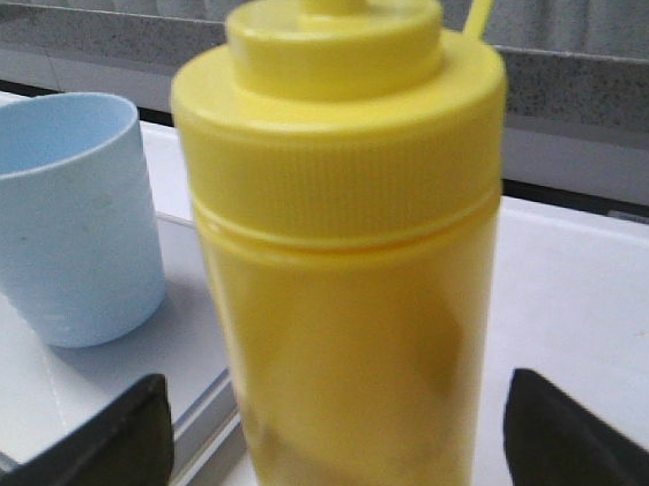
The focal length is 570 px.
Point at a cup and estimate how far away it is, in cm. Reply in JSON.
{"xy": [65, 237], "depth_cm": 19.3}
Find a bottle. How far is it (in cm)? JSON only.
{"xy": [342, 125], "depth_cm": 8.6}
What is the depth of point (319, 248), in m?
0.094
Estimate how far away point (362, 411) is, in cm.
11.6
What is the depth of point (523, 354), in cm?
26.7
